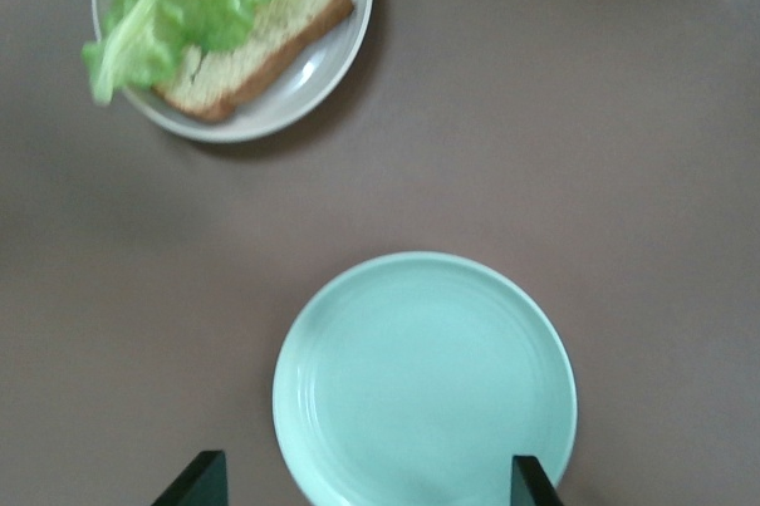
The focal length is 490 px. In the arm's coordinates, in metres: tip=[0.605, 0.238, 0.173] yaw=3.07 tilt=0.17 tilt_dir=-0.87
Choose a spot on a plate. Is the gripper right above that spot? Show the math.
Plate: at (422, 371)
Going straight down, the gripper lands at: (417, 375)
Error right in the picture: about 0.003 m
Error up in the picture: about 0.003 m
Picture right, in the arm's axes = (cos(yaw), sin(yaw)) = (cos(3.07), sin(3.07)) = (-0.997, 0.072)
Picture up, in the arm's axes = (-sin(yaw), cos(yaw)) = (-0.072, -0.997)
Move = error right * picture right + error up * picture up = 0.003 * (-0.997, 0.072) + 0.003 * (-0.072, -0.997) = (-0.003, -0.003) m
New position = tip + move = (0.605, 0.238) + (-0.003, -0.003) = (0.602, 0.235) m
Distance to move = sqrt((-0.003)^2 + (-0.003)^2) = 0.004 m
Lined up (within 0.02 m)? 0.004 < 0.02, so yes
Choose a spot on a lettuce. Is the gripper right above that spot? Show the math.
Lettuce: at (152, 21)
Going straight down, the gripper lands at: (417, 375)
Error right in the picture: about -0.165 m
Error up in the picture: about 0.236 m
Picture right, in the arm's axes = (cos(yaw), sin(yaw)) = (cos(3.07), sin(3.07)) = (-0.997, 0.072)
Picture up, in the arm's axes = (-sin(yaw), cos(yaw)) = (-0.072, -0.997)
Move = error right * picture right + error up * picture up = -0.165 * (-0.997, 0.072) + 0.236 * (-0.072, -0.997) = (0.148, -0.247) m
New position = tip + move = (0.605, 0.238) + (0.148, -0.247) = (0.753, -0.009) m
Distance to move = sqrt(0.148^2 + (-0.247)^2) = 0.288 m
Lined up (within 0.02 m)? 0.288 >= 0.02, so no
